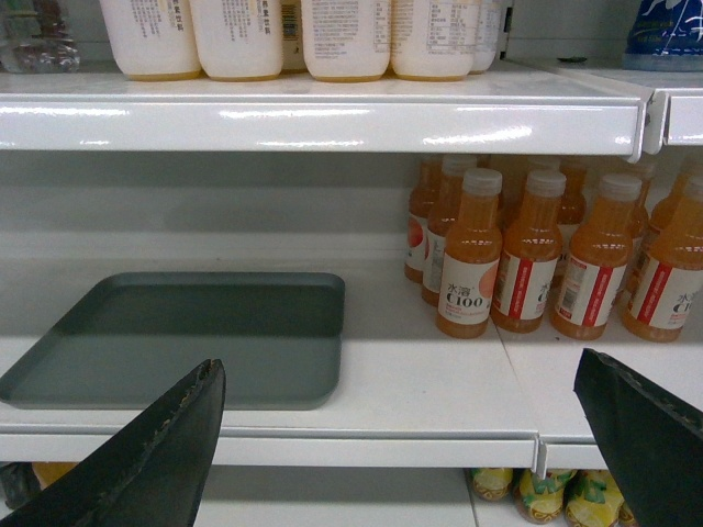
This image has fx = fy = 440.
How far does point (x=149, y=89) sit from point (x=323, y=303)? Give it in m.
approximately 0.358 metres
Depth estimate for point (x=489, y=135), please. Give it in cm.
approximately 27.4 centimetres
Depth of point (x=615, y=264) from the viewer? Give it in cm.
approximately 47.9 centimetres
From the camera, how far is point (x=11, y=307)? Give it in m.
approximately 0.577 metres
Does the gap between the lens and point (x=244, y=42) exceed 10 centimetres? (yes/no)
yes
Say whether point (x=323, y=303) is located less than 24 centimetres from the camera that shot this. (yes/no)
no
